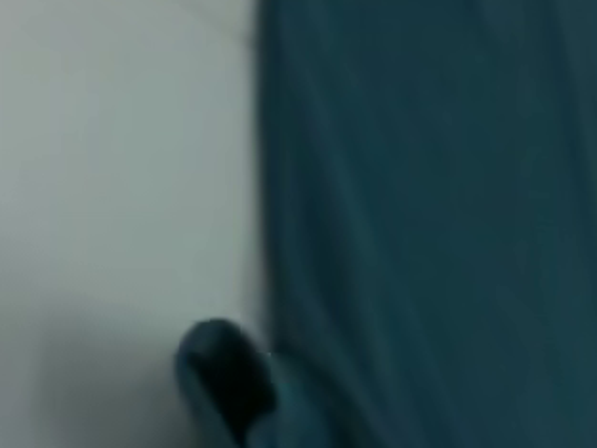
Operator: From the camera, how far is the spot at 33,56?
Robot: Roughly 0.268 metres
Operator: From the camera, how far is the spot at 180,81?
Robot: Roughly 0.305 metres
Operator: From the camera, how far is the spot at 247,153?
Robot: Roughly 0.310 metres
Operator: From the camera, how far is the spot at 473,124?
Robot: Roughly 0.412 metres
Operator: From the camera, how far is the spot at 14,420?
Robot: Roughly 0.210 metres
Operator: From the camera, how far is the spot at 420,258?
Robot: Roughly 0.341 metres
